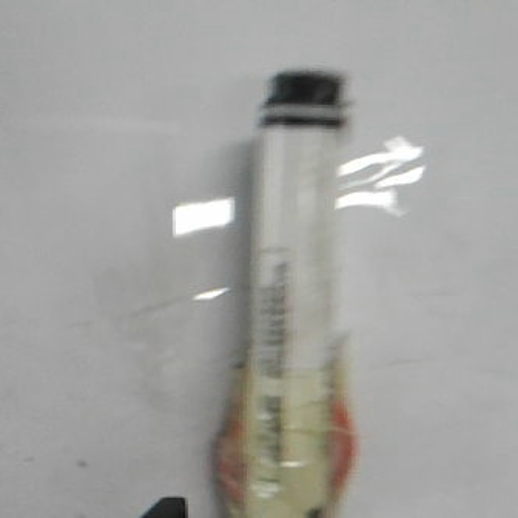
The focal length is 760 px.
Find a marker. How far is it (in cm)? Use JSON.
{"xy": [289, 392], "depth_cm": 15.2}
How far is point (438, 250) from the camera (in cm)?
17.7
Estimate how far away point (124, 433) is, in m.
0.165
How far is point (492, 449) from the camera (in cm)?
19.6
